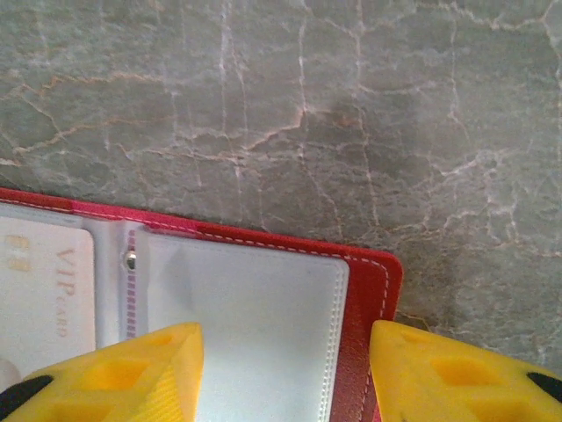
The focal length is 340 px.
[request] Would taping a card over the right half of the image leave the VIP card at (44, 290) mostly uncovered?
[reply] yes
[request] Which of the VIP card at (44, 290) or the small snap at (130, 258) could be slid right, as the camera sees it, without getting any closer to the other?
[reply] the small snap
